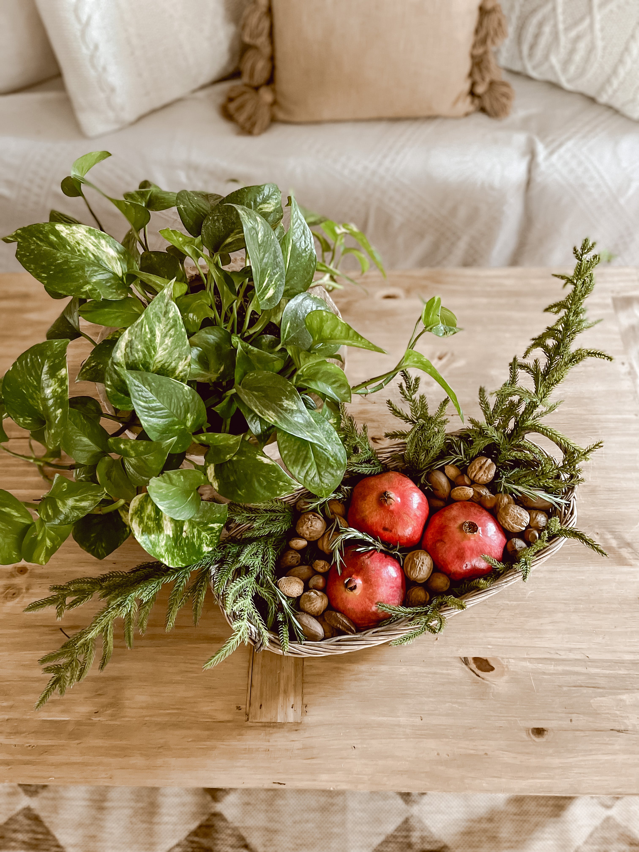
Prompt: What depth would a depth sensor at the camera report for the wicker basket? Tell me briefly.
Response: It's about 82.1 cm away.

Prompt: is the camera less than 200 cm away from the evergreen sprig at (x=419, y=429)
Response: yes

Prompt: Please report the distance between the lens and the red pomegranate at (x=389, y=509). Tell me briefly.
Response: 86.2 cm, roughly.

Prompt: closer one? the green heart-shaped leaf at (x=176, y=531) / pixel (x=343, y=599)
Tell me briefly.
Response: The nearer one is the green heart-shaped leaf at (x=176, y=531).

